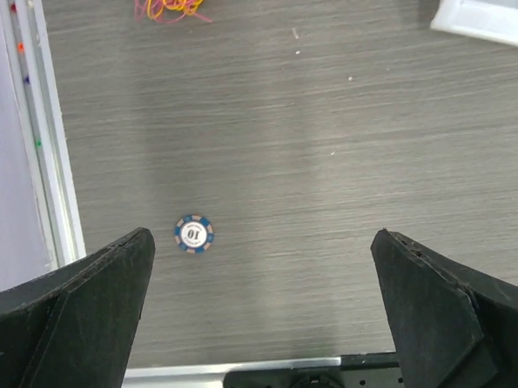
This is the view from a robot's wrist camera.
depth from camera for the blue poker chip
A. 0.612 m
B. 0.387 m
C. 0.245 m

B.

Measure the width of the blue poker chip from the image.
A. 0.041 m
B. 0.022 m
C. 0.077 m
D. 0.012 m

A.

